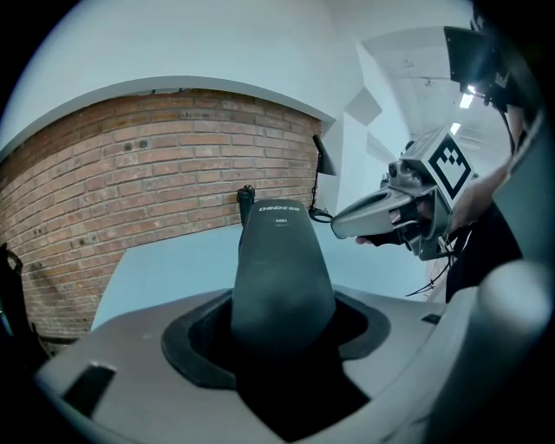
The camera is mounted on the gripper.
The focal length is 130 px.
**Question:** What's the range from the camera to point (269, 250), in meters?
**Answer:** 0.090 m

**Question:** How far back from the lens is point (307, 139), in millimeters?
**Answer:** 802 mm

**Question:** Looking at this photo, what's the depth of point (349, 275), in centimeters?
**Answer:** 36.1 cm

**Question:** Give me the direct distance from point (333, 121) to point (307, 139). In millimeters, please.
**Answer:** 232 mm

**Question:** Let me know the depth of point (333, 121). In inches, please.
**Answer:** 29.2 in

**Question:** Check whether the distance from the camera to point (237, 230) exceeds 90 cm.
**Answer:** No

